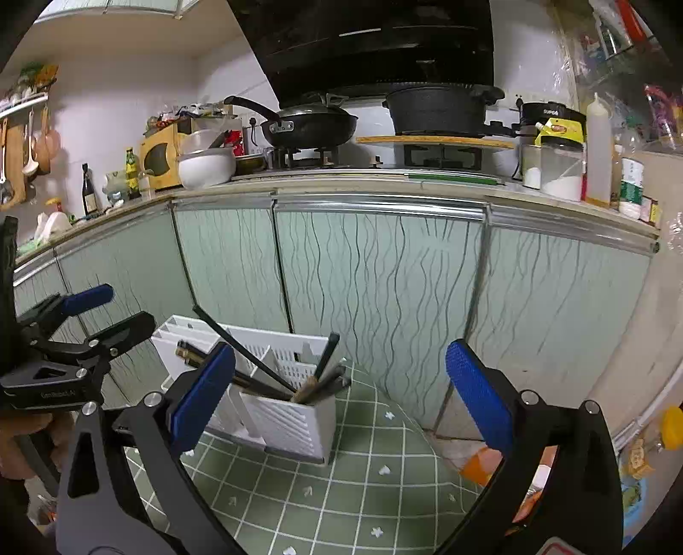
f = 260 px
Q1. Judging from the image, how far is the spot at (497,261) from the spot at (370,322)?
A. 12.2 in
B. 5.8 in
C. 25.7 in
D. 2.8 in
A1. A

Q2. I want the one farther from the camera, the spot at (432,335) or the spot at (365,366).
A. the spot at (365,366)
B. the spot at (432,335)
A2. A

Q3. Depth of the spot at (394,337) from the viewer?
A. 11.3 in
B. 46.1 in
C. 22.9 in
A3. C

